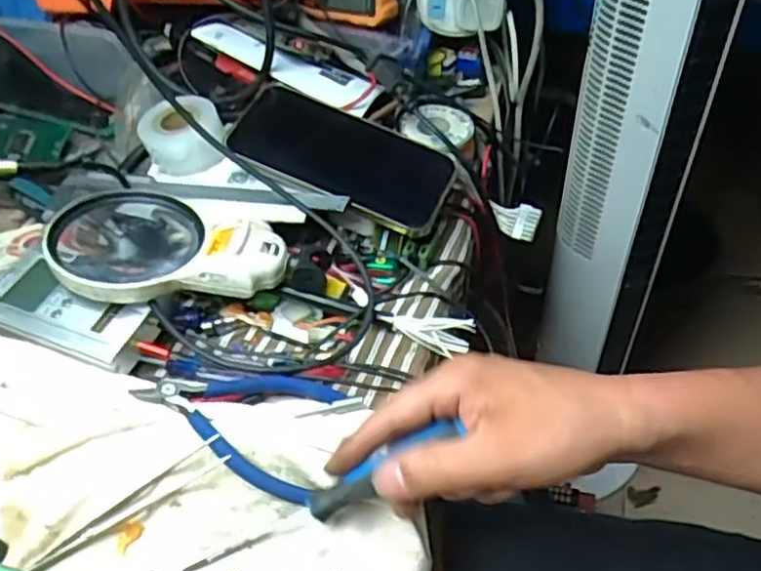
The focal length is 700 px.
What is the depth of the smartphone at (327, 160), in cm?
52.5
